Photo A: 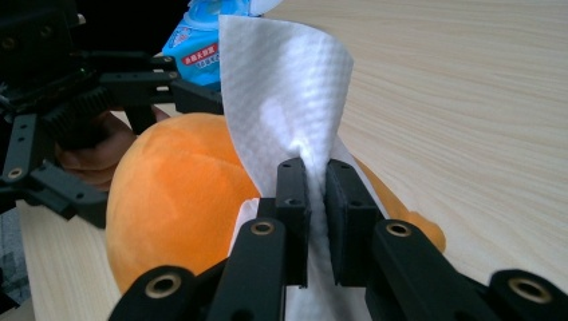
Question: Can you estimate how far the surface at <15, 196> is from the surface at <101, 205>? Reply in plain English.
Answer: The surface at <101, 205> and the surface at <15, 196> sit about 4.6 centimeters from each other.

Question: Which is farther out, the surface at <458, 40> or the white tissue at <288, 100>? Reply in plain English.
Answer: Between the surface at <458, 40> and the white tissue at <288, 100>, the one lying at greater depth is the surface at <458, 40>.

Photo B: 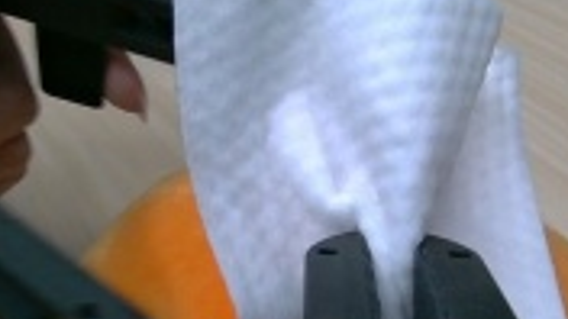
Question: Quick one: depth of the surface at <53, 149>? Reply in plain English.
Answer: The distance from the camera to the surface at <53, 149> is 31.2 centimeters.

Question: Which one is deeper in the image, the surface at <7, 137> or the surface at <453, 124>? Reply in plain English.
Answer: Looking at the surface at <453, 124> and the surface at <7, 137>, the one further back is the surface at <7, 137>.

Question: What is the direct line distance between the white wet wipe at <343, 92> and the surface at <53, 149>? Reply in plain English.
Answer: The estimated distance from the surface at <53, 149> to the white wet wipe at <343, 92> is 22.7 centimeters.

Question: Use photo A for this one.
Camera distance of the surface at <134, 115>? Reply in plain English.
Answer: The camera's distance to the surface at <134, 115> comes out to 19.7 centimeters.

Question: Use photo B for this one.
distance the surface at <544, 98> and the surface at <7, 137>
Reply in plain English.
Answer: Taking depth into account, the surface at <544, 98> and the surface at <7, 137> are 21.7 centimeters apart.

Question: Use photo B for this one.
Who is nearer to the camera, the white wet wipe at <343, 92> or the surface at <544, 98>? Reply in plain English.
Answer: Of the white wet wipe at <343, 92> and the surface at <544, 98>, the camera is closer to the white wet wipe at <343, 92>.

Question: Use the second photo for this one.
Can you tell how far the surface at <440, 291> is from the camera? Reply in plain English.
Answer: The surface at <440, 291> has a depth from the camera of 8.5 centimeters.

